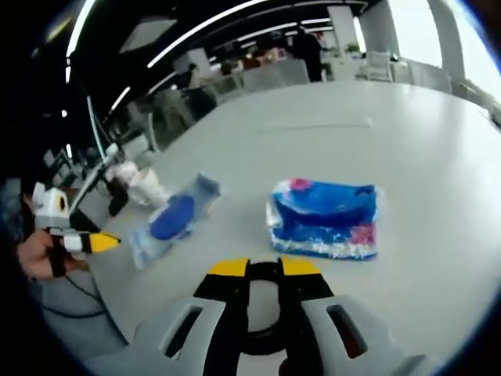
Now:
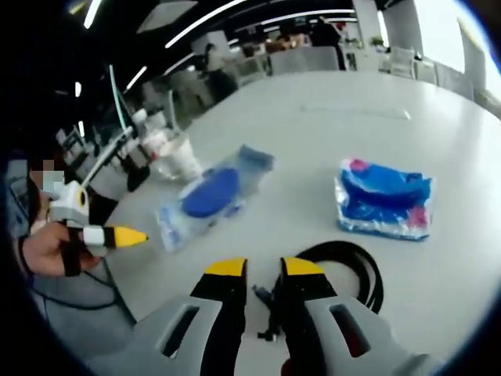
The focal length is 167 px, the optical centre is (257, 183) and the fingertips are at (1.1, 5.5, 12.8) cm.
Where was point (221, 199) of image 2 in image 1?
[180, 223]
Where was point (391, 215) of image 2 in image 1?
[330, 234]
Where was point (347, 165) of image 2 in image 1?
[286, 187]
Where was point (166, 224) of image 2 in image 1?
[137, 246]
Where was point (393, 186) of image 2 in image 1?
[333, 204]
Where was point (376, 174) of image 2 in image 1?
[317, 192]
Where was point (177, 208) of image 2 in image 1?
[146, 232]
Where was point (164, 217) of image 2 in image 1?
[136, 239]
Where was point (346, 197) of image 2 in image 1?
[279, 219]
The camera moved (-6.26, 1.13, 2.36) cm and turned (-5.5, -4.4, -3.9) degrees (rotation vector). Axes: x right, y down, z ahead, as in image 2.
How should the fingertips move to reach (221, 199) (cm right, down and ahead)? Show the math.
Same point in image 1: (180, 223)
Lens distortion: too large to triangulate
Depth by eye ≈ 24.4 cm
Right of the camera = (x - centre x) · depth / focal length = (221 - 257) · 24.4 / 167 = -5.3 cm
Down from the camera = (y - centre y) · depth / focal length = (199 - 183) · 24.4 / 167 = 2.3 cm
From the fingertips = (right, down, depth) - fingertips = (-5.3, 2.3, 24.4) - (1.1, 5.5, 12.8) = (-6.4, -3.2, 11.6) cm
If I closed now, would that point be between the fingertips? no
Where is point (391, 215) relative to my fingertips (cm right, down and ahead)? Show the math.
Same point in image 1: (330, 234)
Lens distortion: too large to triangulate
Depth by eye ≈ 14.4 cm
Right of the camera ≈ 15.4 cm
Down from the camera ≈ 3.6 cm
From the fingertips = (right, down, depth) - fingertips = (15.4, 3.6, 14.4) - (1.1, 5.5, 12.8) = (14.3, -1.9, 1.6) cm
If I closed now, would that point be between the fingertips? no
